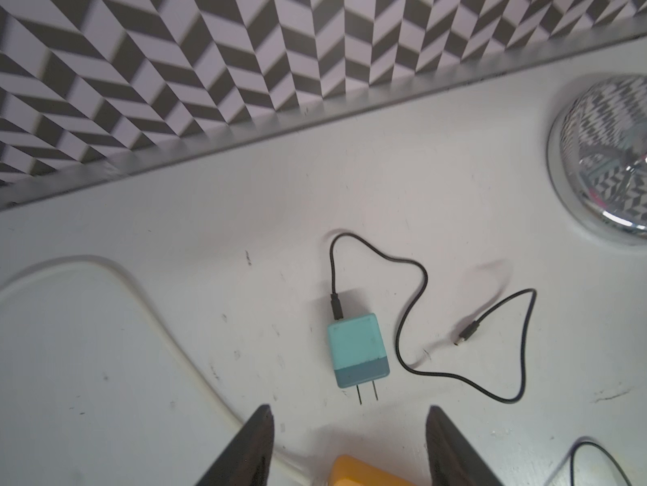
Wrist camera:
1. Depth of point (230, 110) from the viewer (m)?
roughly 0.268 meters
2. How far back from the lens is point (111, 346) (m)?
roughly 0.242 meters
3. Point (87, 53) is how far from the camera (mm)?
roughly 196 millimeters
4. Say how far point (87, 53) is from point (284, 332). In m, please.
roughly 0.235 meters
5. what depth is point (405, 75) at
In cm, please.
roughly 28.6 centimeters
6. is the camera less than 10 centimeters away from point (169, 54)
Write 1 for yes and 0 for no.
0
